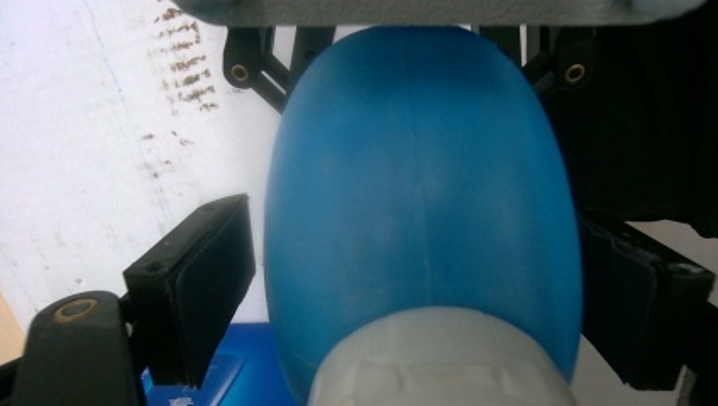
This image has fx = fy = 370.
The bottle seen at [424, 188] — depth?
About 0.063m from the camera.
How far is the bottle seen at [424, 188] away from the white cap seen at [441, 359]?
That's roughly 0.027m.
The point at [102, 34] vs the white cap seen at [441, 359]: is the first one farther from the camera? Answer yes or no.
yes
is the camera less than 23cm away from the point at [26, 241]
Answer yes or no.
no
